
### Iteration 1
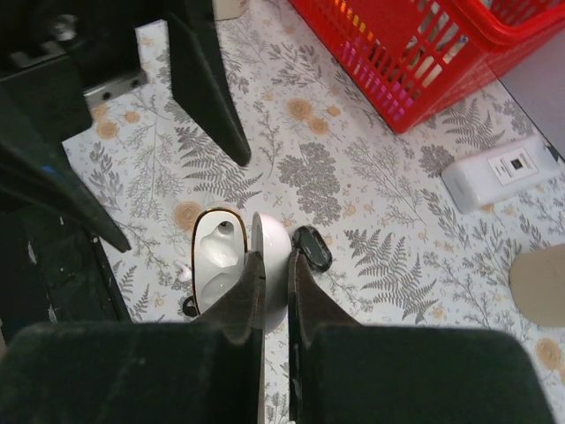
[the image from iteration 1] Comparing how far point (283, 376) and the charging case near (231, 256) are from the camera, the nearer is the charging case near (231, 256).

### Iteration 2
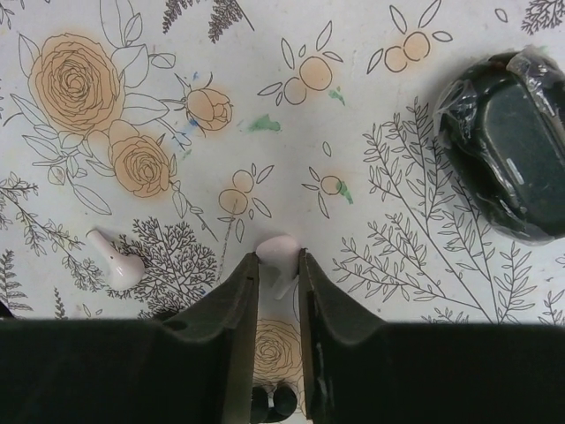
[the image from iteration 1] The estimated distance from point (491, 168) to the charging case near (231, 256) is 48.6 centimetres.

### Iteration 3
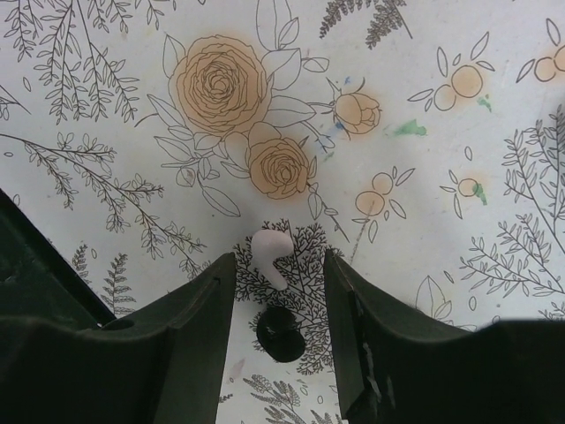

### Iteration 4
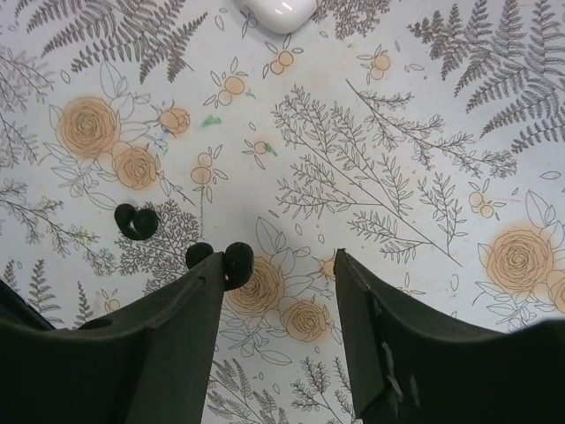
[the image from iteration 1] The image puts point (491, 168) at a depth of 50.0 centimetres.
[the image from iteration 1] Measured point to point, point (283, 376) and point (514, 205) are 43.5 centimetres apart.
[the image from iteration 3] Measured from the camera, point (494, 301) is 16.3 centimetres away.
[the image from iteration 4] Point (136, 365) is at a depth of 6.1 centimetres.
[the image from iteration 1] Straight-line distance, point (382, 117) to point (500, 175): 19.2 centimetres.
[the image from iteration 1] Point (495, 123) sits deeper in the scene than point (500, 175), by 8.7 centimetres.
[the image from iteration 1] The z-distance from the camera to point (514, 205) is 53.8 centimetres.
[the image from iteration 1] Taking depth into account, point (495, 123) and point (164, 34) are 57.1 centimetres apart.
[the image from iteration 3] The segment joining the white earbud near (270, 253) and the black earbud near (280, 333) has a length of 4.0 centimetres.
